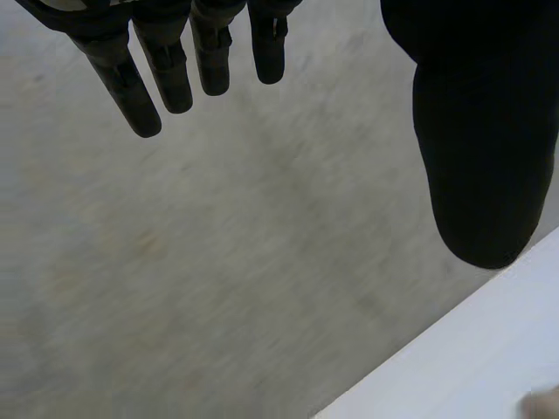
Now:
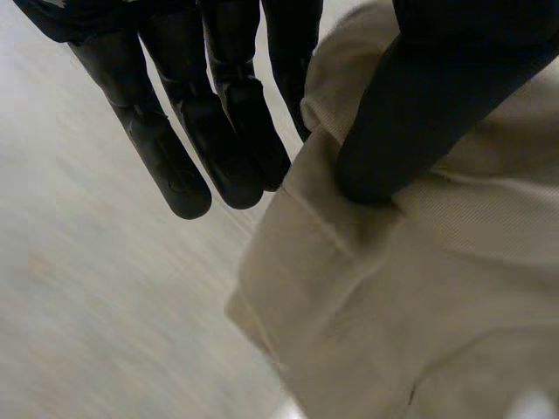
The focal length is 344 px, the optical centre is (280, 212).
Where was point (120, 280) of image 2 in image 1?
[198, 261]
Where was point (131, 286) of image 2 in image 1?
[206, 268]
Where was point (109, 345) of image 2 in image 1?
[179, 310]
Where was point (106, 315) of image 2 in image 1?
[182, 286]
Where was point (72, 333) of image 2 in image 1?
[155, 293]
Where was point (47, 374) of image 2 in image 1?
[132, 318]
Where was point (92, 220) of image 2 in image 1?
[188, 207]
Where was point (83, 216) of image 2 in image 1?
[183, 203]
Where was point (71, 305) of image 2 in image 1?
[159, 271]
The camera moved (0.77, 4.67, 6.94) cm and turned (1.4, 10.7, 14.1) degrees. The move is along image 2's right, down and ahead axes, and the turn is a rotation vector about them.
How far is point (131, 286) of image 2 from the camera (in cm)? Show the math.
In image 1: (206, 268)
Lens distortion: small
With the camera's turn undone = (206, 268) rotated by (-1.4, -10.7, -14.1) degrees = (154, 306)
Shift in x = 154 − 131 = 23 px
Pixels from centre = 154 − 280 = -126 px
Depth = (focal length × move right − pixels from centre × move ahead) ÷ shift = (344 × 0.77 − (-126) × 6.94) ÷ 23 = (264.88 − (-874.44)) ÷ 23 = 1139.32 ÷ 23 = 49.5 cm
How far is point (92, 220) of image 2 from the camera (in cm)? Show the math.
In image 1: (188, 207)
Lens distortion: small
With the camera's turn undone = (188, 207) rotated by (-1.4, -10.7, -14.1) degrees = (118, 248)
Shift in y = 248 − 220 = 28 px
Pixels from centre = 248 − 212 = 36 px
Depth = (focal length × move down − pixels from centre × move ahead) ÷ shift = (344 × 4.67 − 36 × 6.94) ÷ 28 = (1606.48 − 249.84) ÷ 28 = 1356.64 ÷ 28 = 48.5 cm
